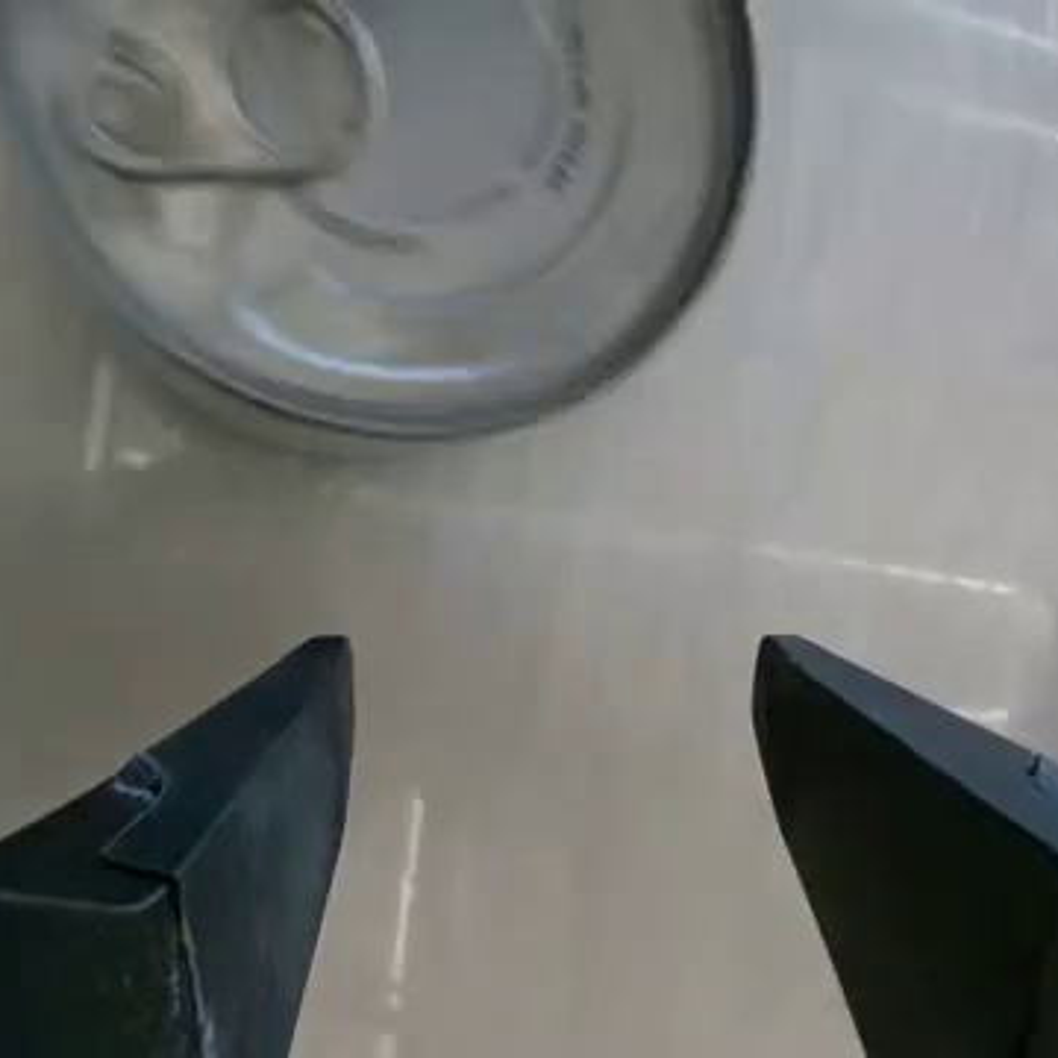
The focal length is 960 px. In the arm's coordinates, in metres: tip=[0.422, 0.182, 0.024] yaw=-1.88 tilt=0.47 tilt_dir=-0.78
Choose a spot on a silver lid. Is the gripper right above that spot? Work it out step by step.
Silver lid: pixel (395, 195)
Going straight down, the gripper lands at: (514, 669)
Error right in the picture ≈ -0.020 m
Error up in the picture ≈ 0.062 m
Picture right, in the arm's axes = (cos(yaw), sin(yaw)) = (cos(-1.88), sin(-1.88)) = (-0.304, -0.953)
Picture up, in the arm's axes = (-sin(yaw), cos(yaw)) = (0.953, -0.304)
Move = error right × picture right + error up × picture up = -0.020 × (-0.304, -0.953) + 0.062 × (0.953, -0.304) = (0.065, 0.000) m
New position = tip + move = (0.422, 0.182) + (0.065, 0.000) = (0.487, 0.182) m
Distance to move = √(0.065² + 0.000²) = 0.065 m
Lined up (within 0.02 m)? 0.065 ≥ 0.02, so no
